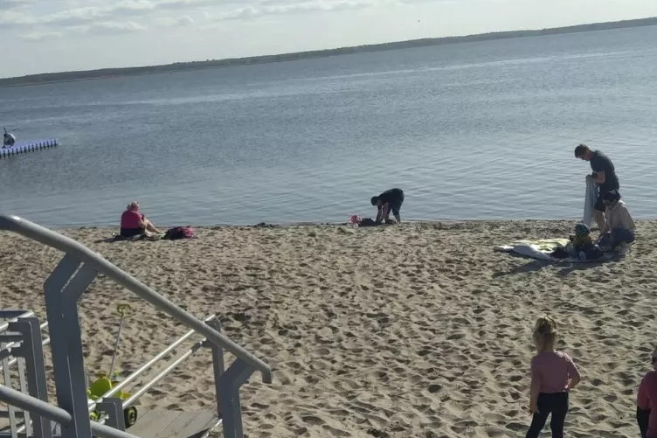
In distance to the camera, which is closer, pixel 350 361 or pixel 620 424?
pixel 620 424

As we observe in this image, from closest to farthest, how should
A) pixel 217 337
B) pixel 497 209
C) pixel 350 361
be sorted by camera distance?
1. pixel 217 337
2. pixel 350 361
3. pixel 497 209

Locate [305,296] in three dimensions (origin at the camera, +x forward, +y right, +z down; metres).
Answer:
(12.72, -0.30, 0.98)

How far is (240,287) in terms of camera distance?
13470mm

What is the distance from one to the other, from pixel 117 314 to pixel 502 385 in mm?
4814

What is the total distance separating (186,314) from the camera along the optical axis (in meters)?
3.28

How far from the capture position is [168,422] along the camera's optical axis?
7.48 metres

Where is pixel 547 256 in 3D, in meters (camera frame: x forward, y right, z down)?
(14.42, 2.98, 0.53)

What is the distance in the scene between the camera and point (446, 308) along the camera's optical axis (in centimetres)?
1185

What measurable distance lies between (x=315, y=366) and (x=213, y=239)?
370 inches

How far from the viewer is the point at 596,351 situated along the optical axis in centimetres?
996

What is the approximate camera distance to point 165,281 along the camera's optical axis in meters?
14.3

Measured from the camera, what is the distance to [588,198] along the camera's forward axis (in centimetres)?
1573

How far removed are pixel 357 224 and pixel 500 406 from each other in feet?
40.3

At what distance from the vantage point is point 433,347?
10197 mm

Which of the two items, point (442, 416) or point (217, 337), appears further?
point (442, 416)

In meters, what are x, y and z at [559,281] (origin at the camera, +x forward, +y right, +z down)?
(13.09, 2.86, 0.79)

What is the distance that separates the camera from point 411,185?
31394 millimetres

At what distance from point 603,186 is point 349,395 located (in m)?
7.79

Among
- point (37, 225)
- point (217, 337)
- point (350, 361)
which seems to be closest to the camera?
point (37, 225)

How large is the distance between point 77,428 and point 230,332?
27.7 feet

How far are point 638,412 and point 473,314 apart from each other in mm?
4529

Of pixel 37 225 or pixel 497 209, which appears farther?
pixel 497 209
